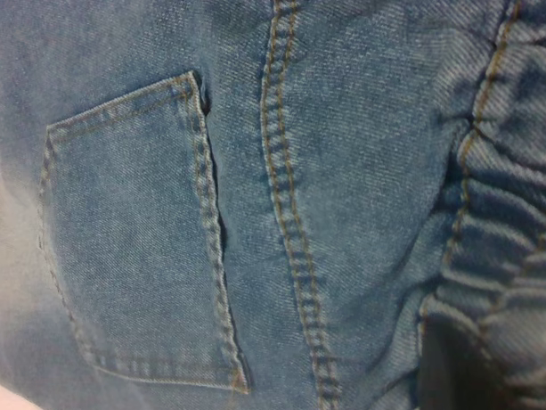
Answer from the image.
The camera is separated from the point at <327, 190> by 16 cm.
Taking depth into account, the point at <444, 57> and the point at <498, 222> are 4 cm apart.
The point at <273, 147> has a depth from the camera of 17 cm.
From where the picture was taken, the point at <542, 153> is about 13 cm away.
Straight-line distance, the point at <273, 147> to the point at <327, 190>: 2 cm.
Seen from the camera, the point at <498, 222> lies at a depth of 13 cm.
